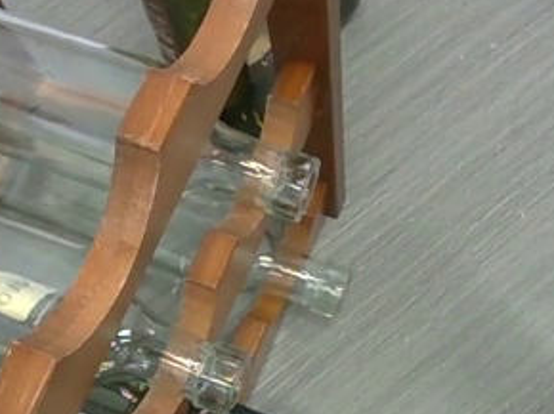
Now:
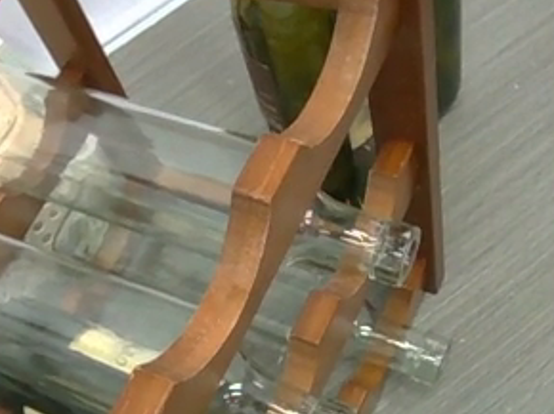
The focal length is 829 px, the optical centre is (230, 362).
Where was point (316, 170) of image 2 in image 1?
[210, 105]
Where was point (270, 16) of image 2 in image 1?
out of view
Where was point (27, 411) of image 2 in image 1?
out of view
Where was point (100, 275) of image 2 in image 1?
out of view
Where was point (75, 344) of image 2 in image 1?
out of view
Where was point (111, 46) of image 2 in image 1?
out of view
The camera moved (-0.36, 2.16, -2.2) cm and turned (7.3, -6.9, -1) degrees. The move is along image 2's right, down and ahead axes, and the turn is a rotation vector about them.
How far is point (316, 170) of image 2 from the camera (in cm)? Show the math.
Match in image 1: (210, 105)
Lens distortion: small
Corrected for the turn = (210, 105) rotated by (-7.3, 6.9, 1) degrees = (313, 217)
Shift in y = 217 − 170 = 47 px
Pixels from centre = 217 − 362 = -145 px
Depth = (focal length × move down − pixels from centre × move ahead) / shift = (829 × 2.16 − (-145) × (-2.2)) / 47 = (1790.64 − 319) / 47 = 1471.64 / 47 = 31.3 cm
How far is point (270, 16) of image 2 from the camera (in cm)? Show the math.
Match in image 1: out of view, so can't triangulate
Estimated depth ≈ 41.0 cm
